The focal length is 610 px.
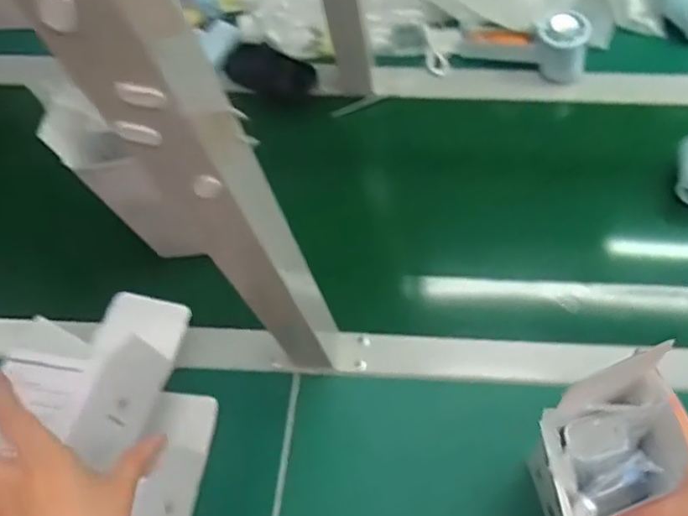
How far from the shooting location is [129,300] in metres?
0.58

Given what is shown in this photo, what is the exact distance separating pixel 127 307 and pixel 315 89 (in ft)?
1.11

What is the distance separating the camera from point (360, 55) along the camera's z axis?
2.253 feet

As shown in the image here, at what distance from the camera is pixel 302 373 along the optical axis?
59.6 cm

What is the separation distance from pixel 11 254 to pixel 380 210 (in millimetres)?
1107

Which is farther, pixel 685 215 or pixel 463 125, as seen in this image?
pixel 463 125

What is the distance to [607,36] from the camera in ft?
2.38

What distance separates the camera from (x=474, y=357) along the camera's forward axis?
598mm

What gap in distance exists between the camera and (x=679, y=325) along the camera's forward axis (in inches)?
47.51

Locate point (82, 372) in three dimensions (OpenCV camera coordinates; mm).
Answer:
(-196, 89, 496)

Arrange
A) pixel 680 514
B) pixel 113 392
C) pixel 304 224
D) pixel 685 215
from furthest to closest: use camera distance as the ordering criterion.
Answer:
pixel 304 224
pixel 685 215
pixel 113 392
pixel 680 514

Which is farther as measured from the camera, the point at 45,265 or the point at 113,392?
the point at 45,265

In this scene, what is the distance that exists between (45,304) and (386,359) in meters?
1.40

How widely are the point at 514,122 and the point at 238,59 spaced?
1.183ft

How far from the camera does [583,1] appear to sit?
2.428 feet

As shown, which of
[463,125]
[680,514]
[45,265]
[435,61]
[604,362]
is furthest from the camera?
[45,265]

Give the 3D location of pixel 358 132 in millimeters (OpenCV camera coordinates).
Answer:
(26, -188, 931)

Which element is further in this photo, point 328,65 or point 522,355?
point 328,65

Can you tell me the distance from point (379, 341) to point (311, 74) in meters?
0.34

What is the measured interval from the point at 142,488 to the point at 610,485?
1.194 ft

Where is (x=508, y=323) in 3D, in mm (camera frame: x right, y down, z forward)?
(297, 117, 1057)

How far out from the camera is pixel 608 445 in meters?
0.37

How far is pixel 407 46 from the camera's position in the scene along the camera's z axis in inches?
29.56
